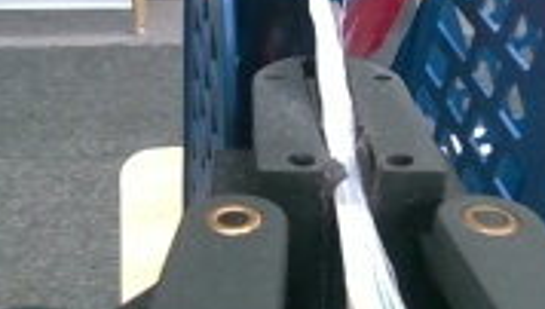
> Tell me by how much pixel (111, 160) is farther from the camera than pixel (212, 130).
1.16 metres
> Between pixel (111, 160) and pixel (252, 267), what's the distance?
1.31 metres
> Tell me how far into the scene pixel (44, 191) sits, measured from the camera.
1.26 metres
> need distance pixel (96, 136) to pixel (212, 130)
1.25 metres
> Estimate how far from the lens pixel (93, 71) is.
1.54 metres
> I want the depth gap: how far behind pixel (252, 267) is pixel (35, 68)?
1.46 metres
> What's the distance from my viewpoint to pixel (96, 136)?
1.38 metres
